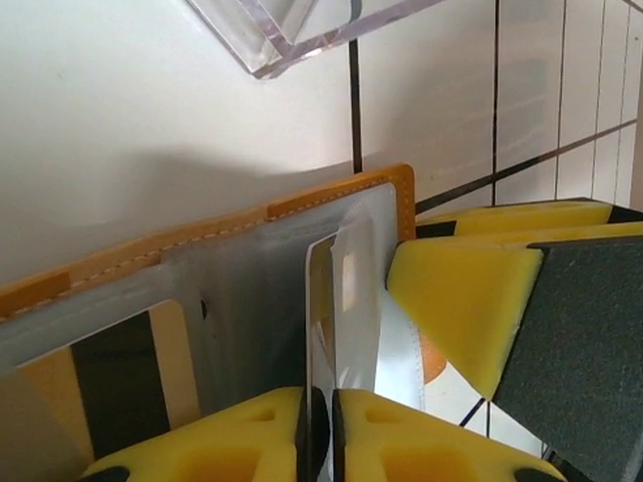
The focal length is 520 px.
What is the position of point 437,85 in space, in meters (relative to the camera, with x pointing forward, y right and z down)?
(0.166, 0.038, -0.051)

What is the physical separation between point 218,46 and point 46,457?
7.4cm

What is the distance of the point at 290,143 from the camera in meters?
0.11

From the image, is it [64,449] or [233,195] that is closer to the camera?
[64,449]

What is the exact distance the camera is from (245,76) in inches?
4.00

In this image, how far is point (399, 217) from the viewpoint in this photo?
0.469 ft

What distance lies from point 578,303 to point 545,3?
0.642 feet

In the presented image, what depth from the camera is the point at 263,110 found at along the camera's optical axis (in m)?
0.11

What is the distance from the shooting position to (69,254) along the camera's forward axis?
3.09 inches

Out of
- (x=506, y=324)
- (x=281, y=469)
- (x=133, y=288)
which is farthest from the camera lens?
(x=506, y=324)

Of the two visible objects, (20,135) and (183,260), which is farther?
(183,260)

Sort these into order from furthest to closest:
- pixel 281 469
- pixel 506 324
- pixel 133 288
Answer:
pixel 506 324
pixel 133 288
pixel 281 469

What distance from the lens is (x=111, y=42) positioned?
7.9 cm

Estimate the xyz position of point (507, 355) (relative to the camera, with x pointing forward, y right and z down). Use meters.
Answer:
(0.113, 0.040, 0.025)

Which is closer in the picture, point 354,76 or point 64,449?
point 64,449

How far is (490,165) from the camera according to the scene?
212mm

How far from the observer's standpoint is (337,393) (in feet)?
0.29

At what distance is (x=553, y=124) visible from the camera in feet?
0.92

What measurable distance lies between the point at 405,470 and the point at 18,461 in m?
0.05

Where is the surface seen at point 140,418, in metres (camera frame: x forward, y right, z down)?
(0.083, -0.029, 0.028)

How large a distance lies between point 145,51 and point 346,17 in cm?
5.9

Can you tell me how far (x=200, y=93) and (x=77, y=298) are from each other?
42 millimetres
